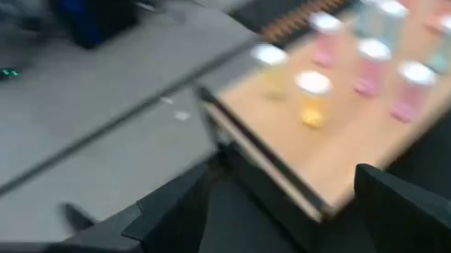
What planar move lines the claw up with the pink bottle @ (419, 76), no forward motion?
Answer:
143 millimeters to the right and 1 millimeter up
Compute the distance from the fingertips to the white cap @ (313, 82).
Answer:
197 millimeters
Please report the distance between the lens and the pink bottle @ (419, 76).
Answer:
285 millimeters
